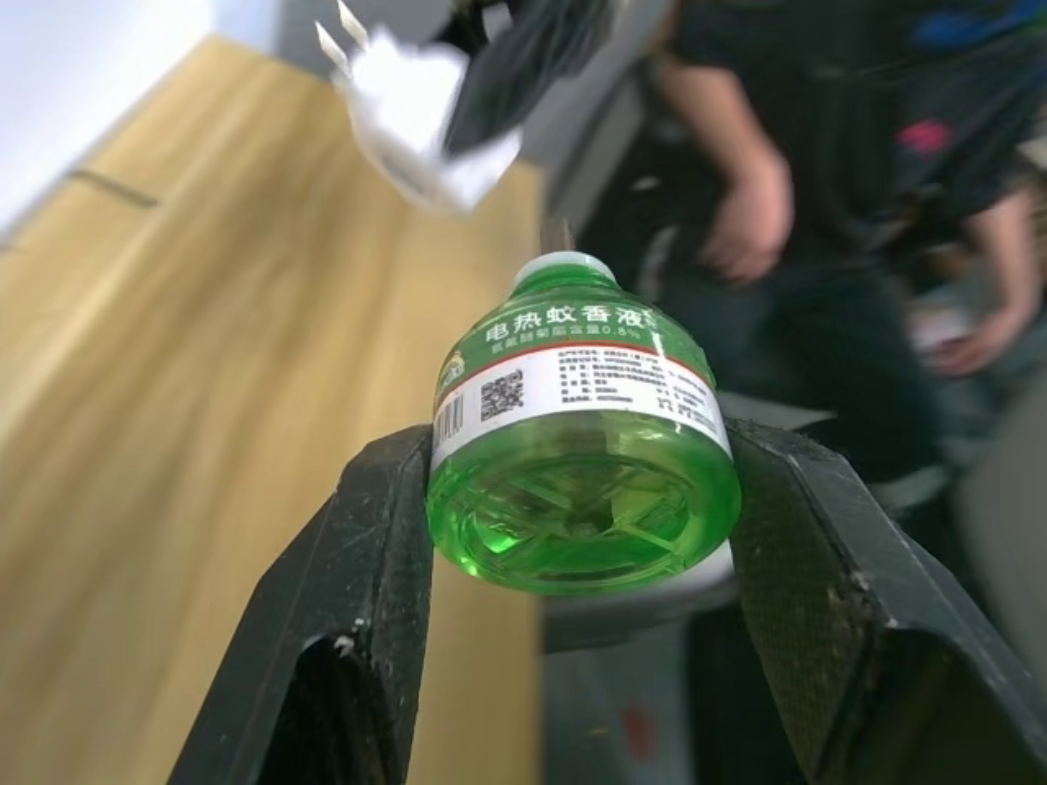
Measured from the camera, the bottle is 7.6 cm away.
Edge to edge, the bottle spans 4.0 cm.
